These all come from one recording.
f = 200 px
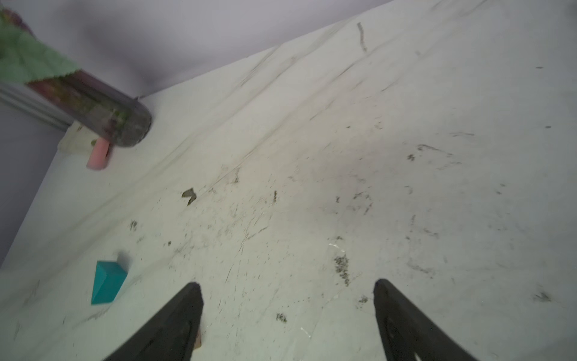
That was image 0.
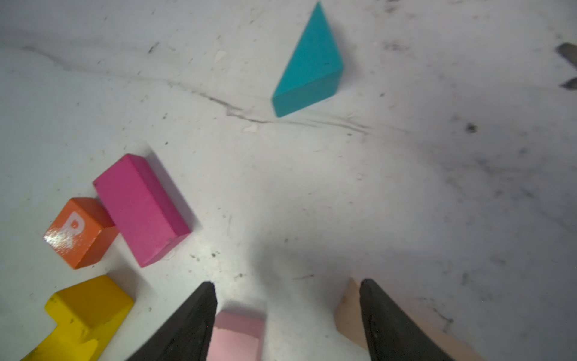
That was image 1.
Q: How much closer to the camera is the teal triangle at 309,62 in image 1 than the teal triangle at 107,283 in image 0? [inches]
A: 7.5 inches.
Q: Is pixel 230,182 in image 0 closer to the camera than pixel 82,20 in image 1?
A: No.
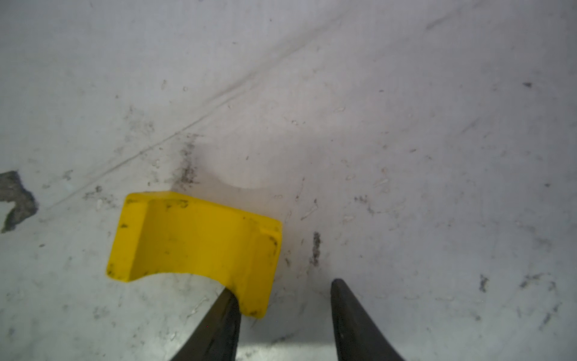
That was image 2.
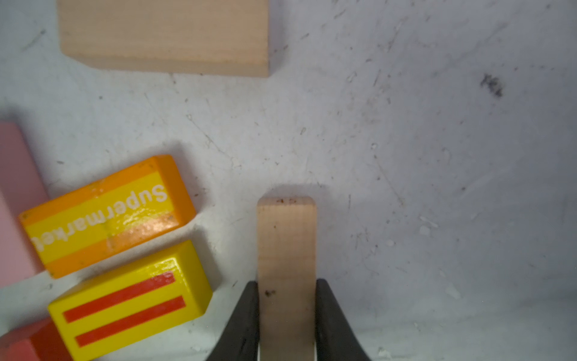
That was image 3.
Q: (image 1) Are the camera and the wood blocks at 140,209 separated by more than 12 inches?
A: No.
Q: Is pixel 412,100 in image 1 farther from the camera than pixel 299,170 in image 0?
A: No.
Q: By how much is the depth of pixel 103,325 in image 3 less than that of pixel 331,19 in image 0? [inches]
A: 11.4 inches.
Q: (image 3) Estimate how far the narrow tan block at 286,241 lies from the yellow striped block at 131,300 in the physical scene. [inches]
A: Roughly 2.6 inches.
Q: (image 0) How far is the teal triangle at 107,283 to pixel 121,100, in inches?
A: Roughly 12.3 inches.
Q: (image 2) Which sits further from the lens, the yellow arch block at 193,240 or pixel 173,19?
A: Pixel 173,19.
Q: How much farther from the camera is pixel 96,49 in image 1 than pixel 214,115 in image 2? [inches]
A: 2.0 inches.
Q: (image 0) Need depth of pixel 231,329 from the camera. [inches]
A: Roughly 9.3 inches.
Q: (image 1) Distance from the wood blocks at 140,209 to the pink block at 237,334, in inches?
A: Roughly 3.4 inches.
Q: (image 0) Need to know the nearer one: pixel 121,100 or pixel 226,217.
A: Pixel 226,217.
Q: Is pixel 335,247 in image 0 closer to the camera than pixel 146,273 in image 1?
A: No.
